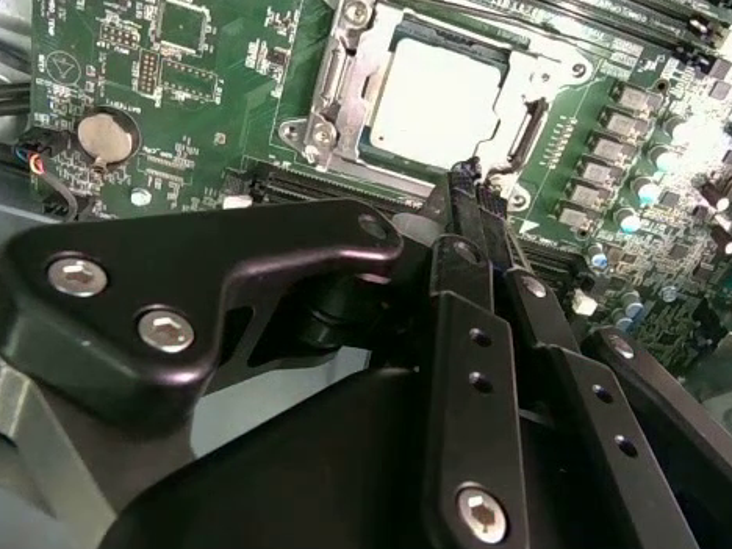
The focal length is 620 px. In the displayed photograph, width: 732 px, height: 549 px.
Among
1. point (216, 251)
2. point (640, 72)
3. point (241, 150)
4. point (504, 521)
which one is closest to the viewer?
point (504, 521)

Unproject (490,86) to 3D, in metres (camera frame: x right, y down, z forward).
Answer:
(0.044, -0.067, 0.214)

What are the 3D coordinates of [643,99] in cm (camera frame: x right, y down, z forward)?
(10.0, -6.3, 21.3)

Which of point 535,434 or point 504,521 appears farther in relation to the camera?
point 535,434

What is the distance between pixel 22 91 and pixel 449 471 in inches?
9.81

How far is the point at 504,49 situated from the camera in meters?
0.209

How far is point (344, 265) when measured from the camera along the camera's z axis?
0.102 meters

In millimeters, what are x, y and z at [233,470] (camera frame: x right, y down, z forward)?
(-14, 20, 67)

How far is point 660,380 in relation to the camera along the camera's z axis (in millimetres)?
108

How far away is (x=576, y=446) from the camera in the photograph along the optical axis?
8.3 centimetres

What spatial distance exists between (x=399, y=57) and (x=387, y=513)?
17.4 centimetres

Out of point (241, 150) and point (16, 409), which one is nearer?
point (16, 409)

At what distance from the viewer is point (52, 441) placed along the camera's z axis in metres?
0.071

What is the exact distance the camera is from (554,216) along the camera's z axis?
0.817 feet

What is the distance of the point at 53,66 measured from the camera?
0.231 metres

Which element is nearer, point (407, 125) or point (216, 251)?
point (216, 251)

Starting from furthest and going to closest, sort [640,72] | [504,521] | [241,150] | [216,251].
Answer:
1. [241,150]
2. [640,72]
3. [216,251]
4. [504,521]

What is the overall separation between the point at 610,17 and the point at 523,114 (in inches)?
1.74

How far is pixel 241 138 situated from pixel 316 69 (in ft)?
0.134

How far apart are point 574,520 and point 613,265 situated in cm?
20.3

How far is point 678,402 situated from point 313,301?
0.065m

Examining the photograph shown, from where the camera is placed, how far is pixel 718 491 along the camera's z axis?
91 millimetres

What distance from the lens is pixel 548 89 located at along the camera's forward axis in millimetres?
216
